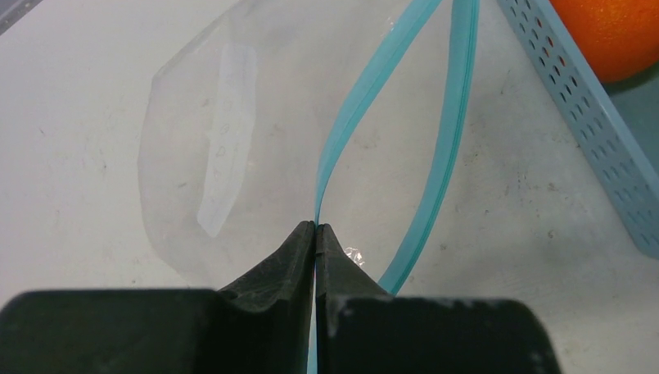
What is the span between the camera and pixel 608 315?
0.242 meters

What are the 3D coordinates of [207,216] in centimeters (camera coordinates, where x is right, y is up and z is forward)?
(-13.0, -3.1, 37.8)

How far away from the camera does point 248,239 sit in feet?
1.199

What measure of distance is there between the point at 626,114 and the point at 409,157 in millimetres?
153

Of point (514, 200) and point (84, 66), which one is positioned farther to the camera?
point (84, 66)

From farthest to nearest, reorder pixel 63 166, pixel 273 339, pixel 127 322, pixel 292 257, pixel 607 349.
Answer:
pixel 63 166 > pixel 607 349 > pixel 292 257 > pixel 273 339 > pixel 127 322

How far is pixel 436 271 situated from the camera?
0.285m

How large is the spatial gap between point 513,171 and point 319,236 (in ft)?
0.677

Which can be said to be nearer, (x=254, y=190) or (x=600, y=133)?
(x=600, y=133)

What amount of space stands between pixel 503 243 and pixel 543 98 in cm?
11.5

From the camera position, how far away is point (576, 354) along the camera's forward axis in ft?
0.808

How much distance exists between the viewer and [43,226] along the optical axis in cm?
45.9

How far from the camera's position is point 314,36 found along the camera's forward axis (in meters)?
0.345

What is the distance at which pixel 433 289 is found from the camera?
0.284m

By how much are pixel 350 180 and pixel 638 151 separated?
0.196 m

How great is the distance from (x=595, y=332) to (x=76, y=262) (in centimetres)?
53.2

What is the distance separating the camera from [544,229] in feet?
0.855

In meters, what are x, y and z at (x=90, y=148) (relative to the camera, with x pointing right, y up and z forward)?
(-0.301, 0.049, 0.441)

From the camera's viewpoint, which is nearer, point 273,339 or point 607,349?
point 273,339

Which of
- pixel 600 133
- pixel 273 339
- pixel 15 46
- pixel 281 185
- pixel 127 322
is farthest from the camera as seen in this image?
pixel 15 46

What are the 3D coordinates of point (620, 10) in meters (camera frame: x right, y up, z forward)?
(0.162, 0.098, 0.196)

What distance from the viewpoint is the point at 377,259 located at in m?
0.302

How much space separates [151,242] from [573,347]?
1.320ft
